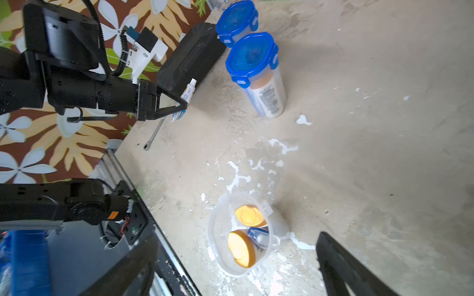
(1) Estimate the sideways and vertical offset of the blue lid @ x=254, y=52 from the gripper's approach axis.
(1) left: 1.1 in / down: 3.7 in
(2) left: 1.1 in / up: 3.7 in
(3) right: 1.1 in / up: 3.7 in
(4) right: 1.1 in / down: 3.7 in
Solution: (3)
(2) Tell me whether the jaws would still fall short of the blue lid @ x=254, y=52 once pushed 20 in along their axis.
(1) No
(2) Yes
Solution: (1)
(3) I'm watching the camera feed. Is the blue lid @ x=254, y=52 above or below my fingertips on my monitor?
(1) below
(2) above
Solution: (2)
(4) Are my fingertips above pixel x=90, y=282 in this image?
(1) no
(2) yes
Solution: (2)
